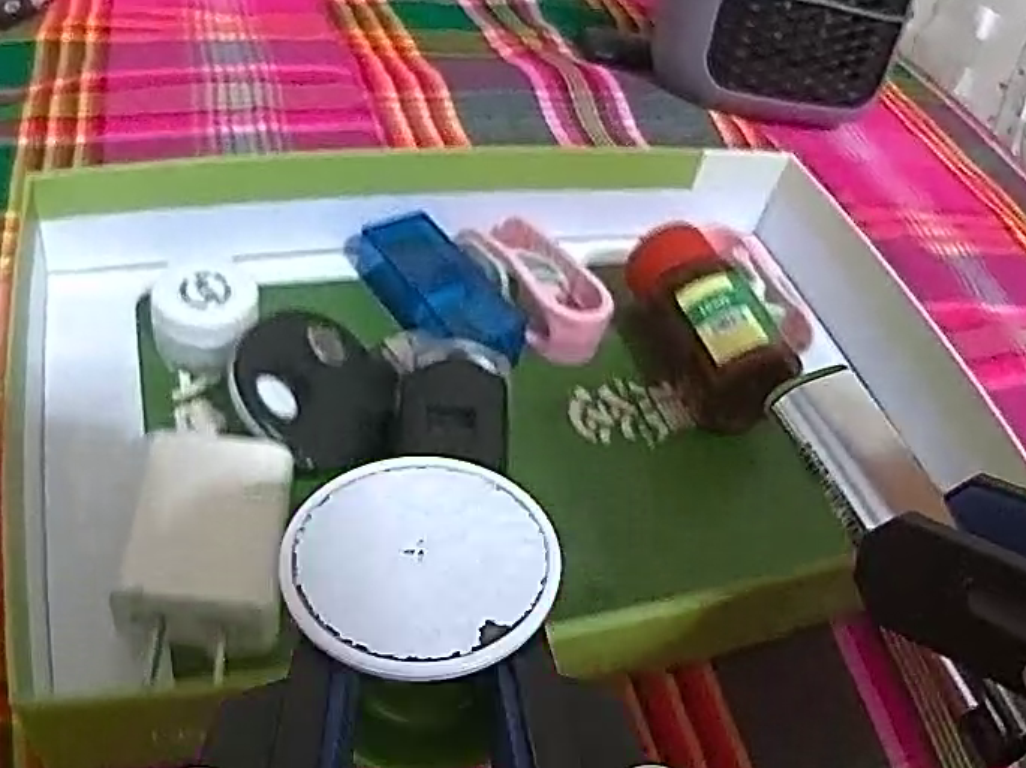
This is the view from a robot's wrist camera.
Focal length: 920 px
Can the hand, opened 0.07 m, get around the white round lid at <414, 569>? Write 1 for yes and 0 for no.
1
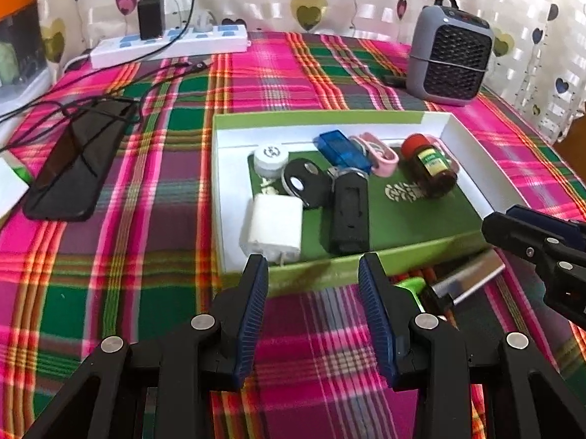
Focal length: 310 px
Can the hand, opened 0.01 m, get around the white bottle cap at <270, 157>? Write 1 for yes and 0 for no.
0
